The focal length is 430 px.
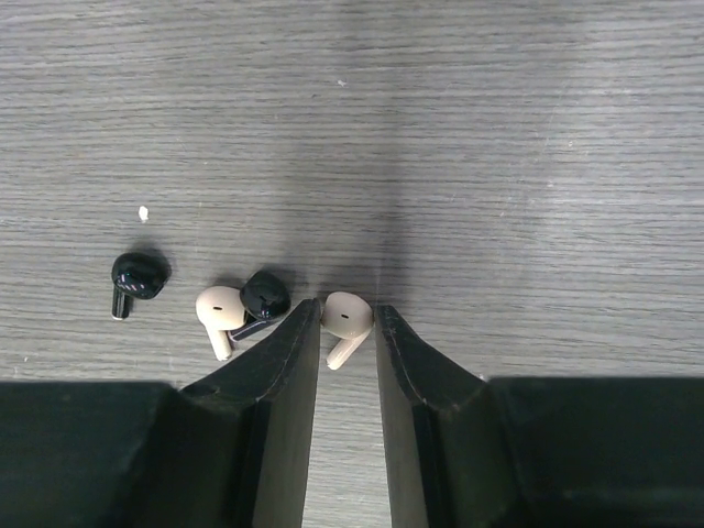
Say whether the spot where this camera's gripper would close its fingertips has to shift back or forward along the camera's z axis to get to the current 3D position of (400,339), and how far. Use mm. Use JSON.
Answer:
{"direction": "back", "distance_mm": 42}

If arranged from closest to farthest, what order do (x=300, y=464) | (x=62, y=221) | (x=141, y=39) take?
(x=300, y=464)
(x=141, y=39)
(x=62, y=221)

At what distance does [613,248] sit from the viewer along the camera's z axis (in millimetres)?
134

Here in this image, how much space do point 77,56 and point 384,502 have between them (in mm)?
200

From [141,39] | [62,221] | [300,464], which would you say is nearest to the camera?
[300,464]

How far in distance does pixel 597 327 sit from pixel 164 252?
152mm

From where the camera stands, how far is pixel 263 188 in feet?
0.461

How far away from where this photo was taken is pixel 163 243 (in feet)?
0.498

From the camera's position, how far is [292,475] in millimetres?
92

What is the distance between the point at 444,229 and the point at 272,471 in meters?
0.092

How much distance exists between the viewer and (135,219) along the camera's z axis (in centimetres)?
15.0

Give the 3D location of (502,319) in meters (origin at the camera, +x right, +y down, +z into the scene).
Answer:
(0.051, 0.019, 0.147)

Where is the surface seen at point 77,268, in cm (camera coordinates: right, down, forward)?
(-10.3, 0.2, 16.0)

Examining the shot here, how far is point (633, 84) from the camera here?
0.117 m

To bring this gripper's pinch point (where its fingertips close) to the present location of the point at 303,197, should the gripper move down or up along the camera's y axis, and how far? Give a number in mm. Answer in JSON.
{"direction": "up", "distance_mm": 39}

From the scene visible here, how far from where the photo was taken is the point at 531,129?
0.125 meters

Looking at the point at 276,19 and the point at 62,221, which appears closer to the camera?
the point at 276,19

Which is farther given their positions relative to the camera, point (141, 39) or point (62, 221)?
point (62, 221)

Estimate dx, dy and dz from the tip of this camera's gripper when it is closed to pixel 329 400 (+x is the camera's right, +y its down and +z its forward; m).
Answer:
(-0.007, 0.035, 0.018)

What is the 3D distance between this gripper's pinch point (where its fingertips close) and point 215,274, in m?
0.049

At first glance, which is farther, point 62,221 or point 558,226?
point 62,221

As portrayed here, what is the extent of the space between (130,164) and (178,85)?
0.105 feet

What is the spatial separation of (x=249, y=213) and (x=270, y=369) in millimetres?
70

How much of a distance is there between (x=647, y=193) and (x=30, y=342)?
23.2cm

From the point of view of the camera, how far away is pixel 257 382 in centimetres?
8.0

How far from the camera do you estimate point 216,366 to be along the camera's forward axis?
16.8cm

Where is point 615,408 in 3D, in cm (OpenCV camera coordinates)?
(2.0, 1.1, 3.3)
